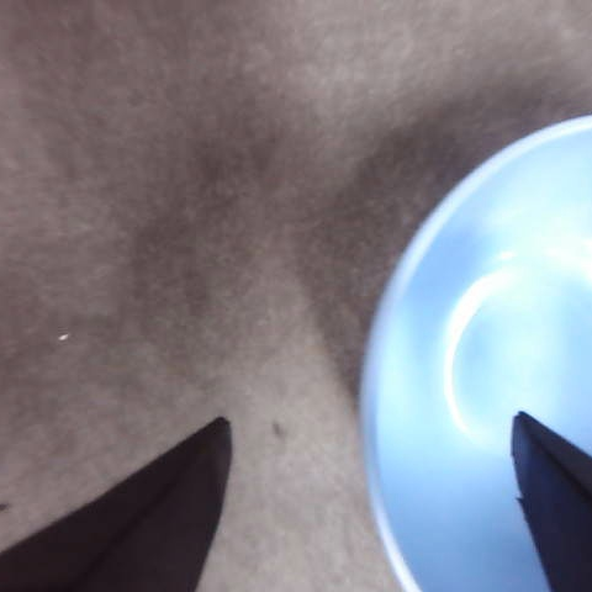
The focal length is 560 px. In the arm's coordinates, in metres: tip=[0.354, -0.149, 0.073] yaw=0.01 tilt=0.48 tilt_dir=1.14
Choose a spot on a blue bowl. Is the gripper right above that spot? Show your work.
Blue bowl: at (576, 290)
Spot straight below the gripper: (377, 431)
Gap right in the picture ≈ 0.072 m
Gap up in the picture ≈ 0.035 m
Picture right, in the arm's axes = (cos(yaw), sin(yaw)) = (cos(0.01), sin(0.01)) = (1.000, 0.010)
Picture up, in the arm's axes = (-sin(yaw), cos(yaw)) = (-0.010, 1.000)
Move = gap right × picture right + gap up × picture up = 0.072 × (1.000, 0.010) + 0.035 × (-0.010, 1.000) = (0.072, 0.036) m
Target = tip + move = (0.354, -0.149) + (0.072, 0.036) = (0.426, -0.113) m
Distance to move = √(0.072² + 0.036²) = 0.080 m
Lined up (within 0.02 m)? 0.080 ≥ 0.02, so no
